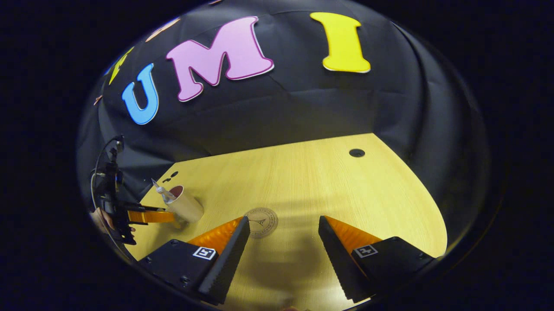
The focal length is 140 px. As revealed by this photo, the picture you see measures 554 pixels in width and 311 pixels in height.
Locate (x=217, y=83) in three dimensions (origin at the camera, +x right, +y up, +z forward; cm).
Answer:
(-20.0, 28.4, 36.0)

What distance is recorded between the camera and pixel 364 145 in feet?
1.417

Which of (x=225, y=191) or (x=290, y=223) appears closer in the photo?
(x=290, y=223)

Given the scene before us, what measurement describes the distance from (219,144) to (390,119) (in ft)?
2.469

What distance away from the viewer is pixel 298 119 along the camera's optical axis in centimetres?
48.1

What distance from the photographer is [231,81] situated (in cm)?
36.4

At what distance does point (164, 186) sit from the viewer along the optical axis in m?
0.524

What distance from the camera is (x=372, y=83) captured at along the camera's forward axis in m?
0.324

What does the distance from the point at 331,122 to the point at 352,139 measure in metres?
0.115

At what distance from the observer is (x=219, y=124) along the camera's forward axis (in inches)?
19.68

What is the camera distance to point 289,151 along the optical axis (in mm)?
540

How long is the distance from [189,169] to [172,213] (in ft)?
1.390

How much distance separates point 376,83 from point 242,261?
67.4 cm

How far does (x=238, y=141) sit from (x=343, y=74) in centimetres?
50.7

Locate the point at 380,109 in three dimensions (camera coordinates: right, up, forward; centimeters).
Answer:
(39.1, 21.5, 39.5)

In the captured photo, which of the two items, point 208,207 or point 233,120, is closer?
point 208,207

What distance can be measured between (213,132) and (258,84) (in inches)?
11.67

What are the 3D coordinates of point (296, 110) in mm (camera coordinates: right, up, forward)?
(64, 193, 452)

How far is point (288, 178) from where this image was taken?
1.301ft

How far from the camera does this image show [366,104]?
39.5 cm

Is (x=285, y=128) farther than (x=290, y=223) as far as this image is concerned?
Yes
